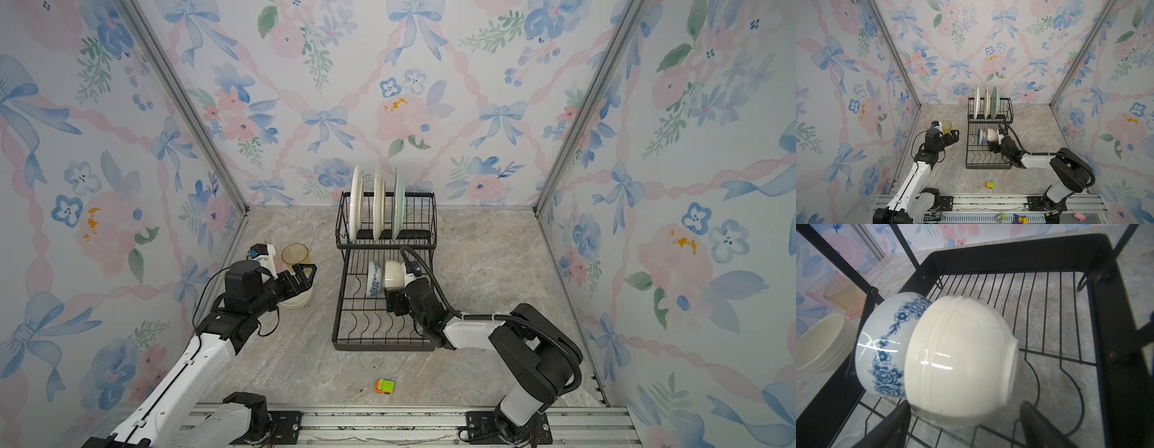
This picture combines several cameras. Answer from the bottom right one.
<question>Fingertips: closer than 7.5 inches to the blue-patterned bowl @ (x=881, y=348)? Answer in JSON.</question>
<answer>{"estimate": true}</answer>
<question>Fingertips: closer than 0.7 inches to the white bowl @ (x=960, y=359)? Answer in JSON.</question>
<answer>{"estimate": false}</answer>
